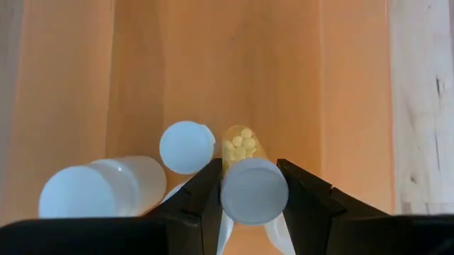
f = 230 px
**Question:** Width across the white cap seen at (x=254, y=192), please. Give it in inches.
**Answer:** About 1.0 inches.

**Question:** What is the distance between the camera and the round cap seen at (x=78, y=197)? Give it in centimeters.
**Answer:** It's about 10.3 centimeters away.

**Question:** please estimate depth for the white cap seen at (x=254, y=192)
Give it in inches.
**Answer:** I'd estimate 3.3 inches.

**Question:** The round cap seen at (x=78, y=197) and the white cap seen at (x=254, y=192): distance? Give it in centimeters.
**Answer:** I'd say 8.0 centimeters.

